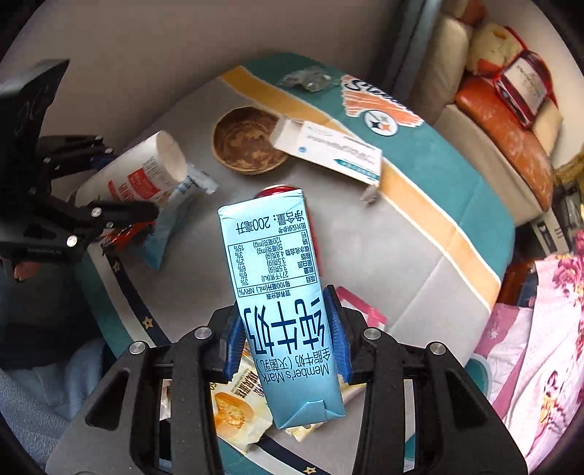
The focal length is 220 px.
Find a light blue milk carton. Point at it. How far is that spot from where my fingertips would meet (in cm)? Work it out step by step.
Where the fingertips would meet: at (290, 297), depth ≈ 12.9 cm
Light blue milk carton: at (277, 277), depth ≈ 9.0 cm
Ahead = object depth - fingertip depth = 9.0 - 12.9 = -3.9 cm
Right of the fingertips ≈ -0.6 cm
Down from the fingertips ≈ -1.9 cm
Distance = √(ahead² + right² + down²) = √((-3.9)² + (-0.6)² + (-1.9)²) = 4.4 cm
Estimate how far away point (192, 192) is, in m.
0.228
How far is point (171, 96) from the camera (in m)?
0.325
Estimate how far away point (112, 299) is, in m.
0.217
